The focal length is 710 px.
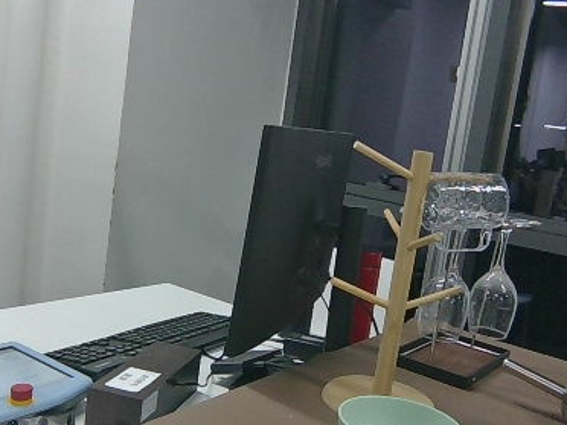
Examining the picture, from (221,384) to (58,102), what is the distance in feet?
5.39

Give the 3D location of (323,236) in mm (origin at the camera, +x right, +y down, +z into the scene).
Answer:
(72, 44, 1264)

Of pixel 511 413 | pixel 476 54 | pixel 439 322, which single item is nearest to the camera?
pixel 511 413

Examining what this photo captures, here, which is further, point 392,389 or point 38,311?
point 38,311

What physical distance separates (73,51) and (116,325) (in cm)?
137.1

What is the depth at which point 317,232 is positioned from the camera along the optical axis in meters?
1.21

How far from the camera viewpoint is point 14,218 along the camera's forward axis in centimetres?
258.3

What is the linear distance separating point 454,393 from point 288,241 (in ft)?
1.08

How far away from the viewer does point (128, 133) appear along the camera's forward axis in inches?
95.76

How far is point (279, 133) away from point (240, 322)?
0.26 metres

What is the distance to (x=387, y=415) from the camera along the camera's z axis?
801 mm

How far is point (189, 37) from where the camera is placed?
262.5 centimetres

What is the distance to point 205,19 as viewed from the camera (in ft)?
8.81

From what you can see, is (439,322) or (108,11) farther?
(108,11)

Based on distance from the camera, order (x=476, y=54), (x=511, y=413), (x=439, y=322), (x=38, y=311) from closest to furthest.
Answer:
(x=511, y=413) → (x=439, y=322) → (x=476, y=54) → (x=38, y=311)

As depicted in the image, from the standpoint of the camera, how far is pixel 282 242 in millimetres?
1050

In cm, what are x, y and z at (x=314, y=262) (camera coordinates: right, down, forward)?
(5.5, 8.9, 124.5)

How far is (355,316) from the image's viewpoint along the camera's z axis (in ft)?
3.93

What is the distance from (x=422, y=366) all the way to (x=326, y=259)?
1.052 ft

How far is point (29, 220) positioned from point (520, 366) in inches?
80.87

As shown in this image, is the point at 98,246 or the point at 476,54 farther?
the point at 98,246

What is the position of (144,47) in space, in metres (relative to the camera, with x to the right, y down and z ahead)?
(-0.475, -0.561, 2.433)

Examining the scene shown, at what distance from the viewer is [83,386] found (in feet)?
3.36
